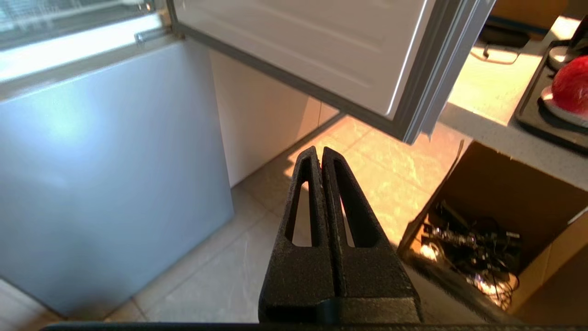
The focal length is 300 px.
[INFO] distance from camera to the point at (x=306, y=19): 42.3 cm
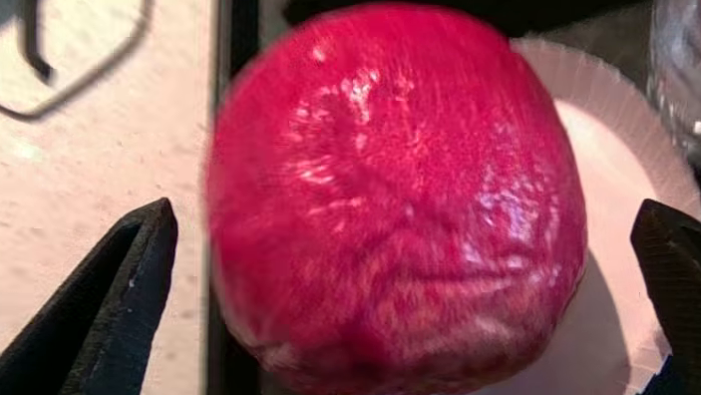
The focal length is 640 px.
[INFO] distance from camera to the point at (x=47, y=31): 28.5 cm
